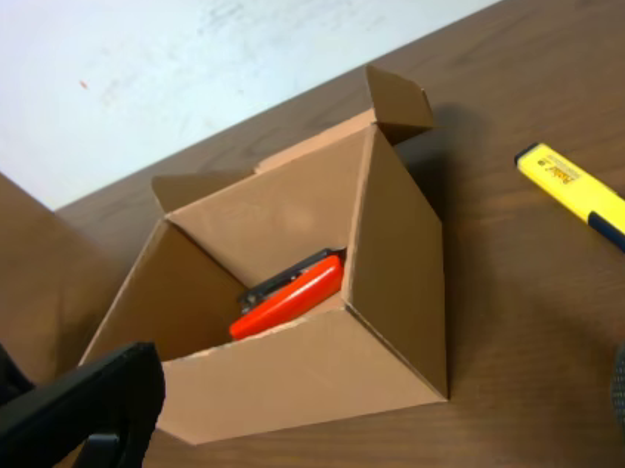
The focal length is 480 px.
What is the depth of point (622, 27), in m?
0.402
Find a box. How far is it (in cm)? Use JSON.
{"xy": [347, 363], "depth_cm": 23.1}
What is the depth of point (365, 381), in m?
0.243
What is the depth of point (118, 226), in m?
0.706
